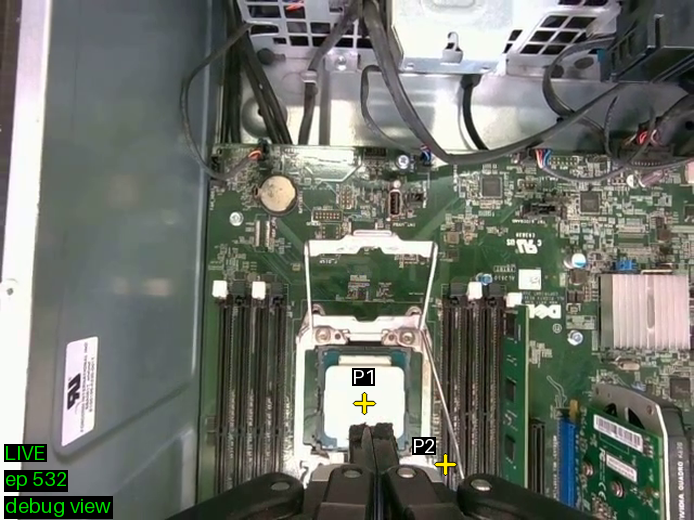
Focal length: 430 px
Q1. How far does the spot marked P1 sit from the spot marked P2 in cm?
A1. The distance is about 5.8 cm.

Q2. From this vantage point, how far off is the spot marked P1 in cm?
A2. The camera is 23.1 cm from the spot marked P1.

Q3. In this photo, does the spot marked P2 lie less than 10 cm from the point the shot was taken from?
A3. no

